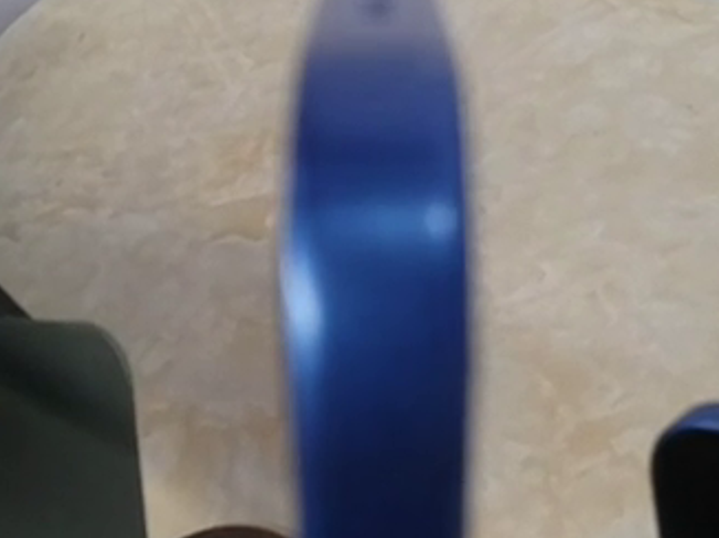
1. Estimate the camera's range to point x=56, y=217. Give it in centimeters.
56.7
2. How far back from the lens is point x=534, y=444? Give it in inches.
14.4
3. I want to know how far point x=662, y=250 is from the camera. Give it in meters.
0.399
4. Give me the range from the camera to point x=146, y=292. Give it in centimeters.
49.7
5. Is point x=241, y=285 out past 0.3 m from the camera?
Yes.
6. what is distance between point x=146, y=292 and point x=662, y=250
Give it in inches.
8.9
